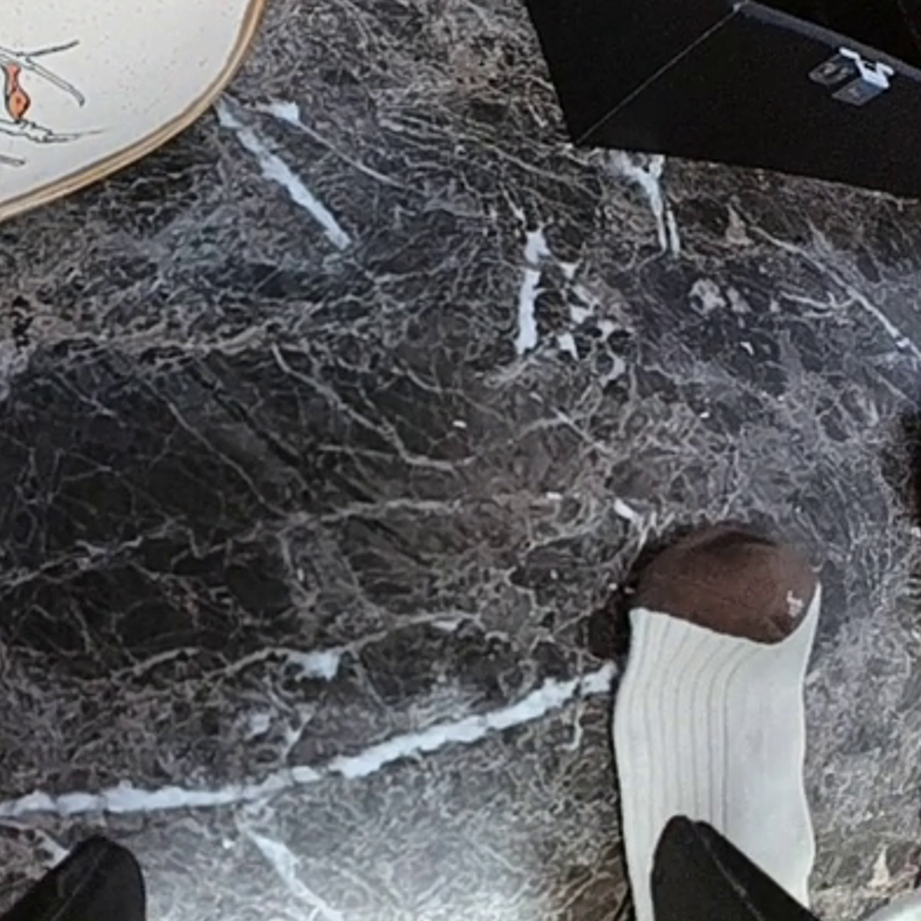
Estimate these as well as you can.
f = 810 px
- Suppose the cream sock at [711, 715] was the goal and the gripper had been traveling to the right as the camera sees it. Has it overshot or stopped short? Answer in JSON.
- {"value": "stopped short"}
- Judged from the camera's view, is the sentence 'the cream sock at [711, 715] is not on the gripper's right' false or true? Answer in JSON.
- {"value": "false"}
